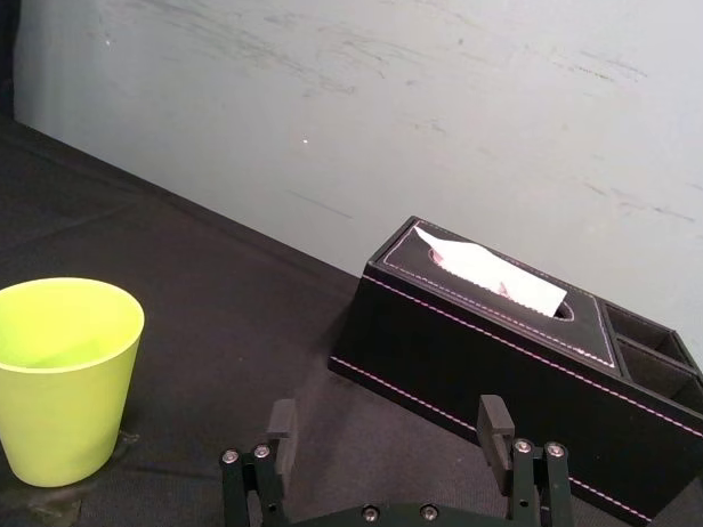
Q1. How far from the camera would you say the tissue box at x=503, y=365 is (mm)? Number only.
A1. 284

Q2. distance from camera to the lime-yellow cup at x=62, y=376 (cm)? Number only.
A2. 16.9

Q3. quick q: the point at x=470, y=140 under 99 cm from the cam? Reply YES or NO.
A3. YES

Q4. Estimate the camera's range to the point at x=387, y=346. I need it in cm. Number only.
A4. 31.2

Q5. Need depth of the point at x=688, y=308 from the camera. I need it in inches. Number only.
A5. 24.0

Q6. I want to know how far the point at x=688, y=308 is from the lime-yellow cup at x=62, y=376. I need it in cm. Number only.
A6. 72.5

